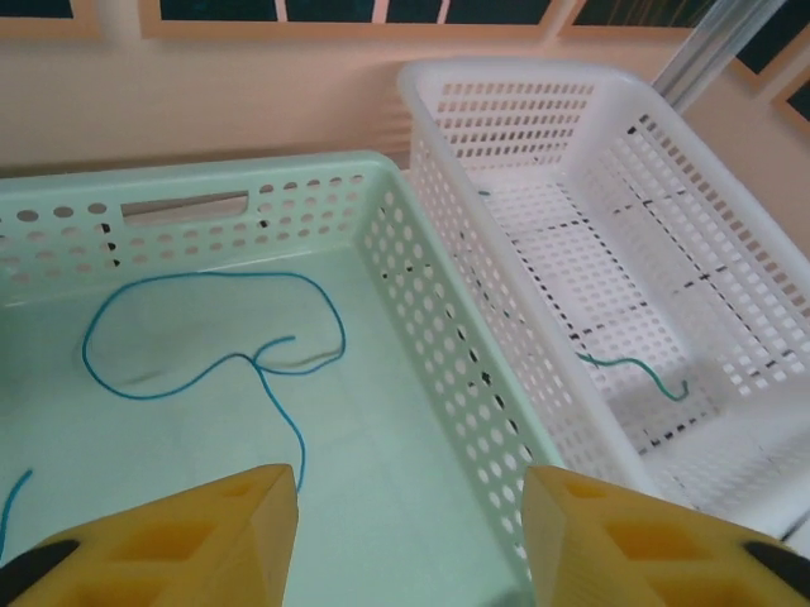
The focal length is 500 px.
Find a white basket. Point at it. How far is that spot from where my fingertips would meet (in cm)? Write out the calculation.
Where the fingertips would meet: pixel (410, 488), depth: about 9.4 cm
White basket: pixel (600, 234), depth: about 48.3 cm
Forward = object depth - fingertip depth = 48.3 - 9.4 = 38.9 cm
Right of the fingertips: about 19.0 cm
Down from the fingertips: about -10.4 cm
Distance = sqrt(forward^2 + right^2 + down^2) = sqrt(38.9^2 + 19.0^2 + (-10.4)^2) = 44.5 cm
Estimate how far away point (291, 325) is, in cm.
32.8
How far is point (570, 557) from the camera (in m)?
0.070
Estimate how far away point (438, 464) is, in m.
0.310
